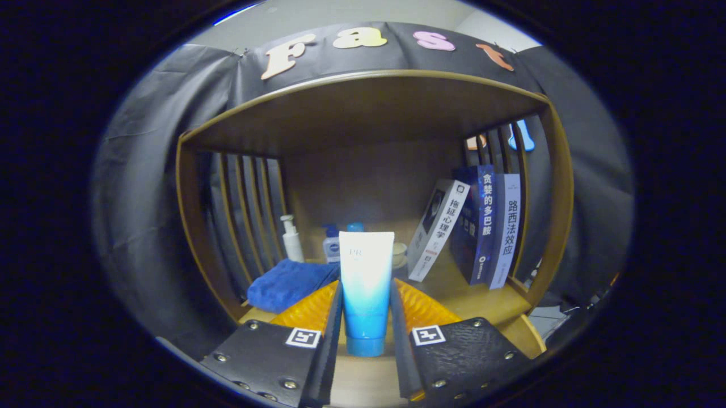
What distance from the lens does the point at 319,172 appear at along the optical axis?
1.645 ft

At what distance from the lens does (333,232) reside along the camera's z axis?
46.6cm

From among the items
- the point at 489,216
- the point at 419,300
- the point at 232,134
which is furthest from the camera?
the point at 489,216

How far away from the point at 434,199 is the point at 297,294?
38.5 centimetres

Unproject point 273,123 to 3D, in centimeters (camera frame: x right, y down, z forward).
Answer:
(-14.2, -15.3, 22.3)

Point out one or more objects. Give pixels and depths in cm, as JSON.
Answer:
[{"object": "pump bottle", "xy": [291, 238], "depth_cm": 43.4}, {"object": "counter", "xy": [482, 306], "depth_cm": 24.3}, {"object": "blue towel", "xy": [286, 283], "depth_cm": 30.6}, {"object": "white-and-blue tube", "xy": [364, 289], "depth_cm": 12.4}]

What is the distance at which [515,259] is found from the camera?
0.257 m

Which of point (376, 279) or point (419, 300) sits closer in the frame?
point (419, 300)

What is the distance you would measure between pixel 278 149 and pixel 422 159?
14.70 inches

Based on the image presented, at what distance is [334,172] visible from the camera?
49.9 centimetres

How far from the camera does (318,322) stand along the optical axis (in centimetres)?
7.9

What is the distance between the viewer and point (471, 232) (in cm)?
32.5

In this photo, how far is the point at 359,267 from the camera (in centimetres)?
13.0

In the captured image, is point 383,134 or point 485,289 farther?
point 383,134

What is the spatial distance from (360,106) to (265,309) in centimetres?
41.1

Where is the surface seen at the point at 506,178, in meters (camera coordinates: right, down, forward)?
(0.224, -0.062, 0.232)

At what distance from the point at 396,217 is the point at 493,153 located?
320mm

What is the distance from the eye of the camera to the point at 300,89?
0.146m
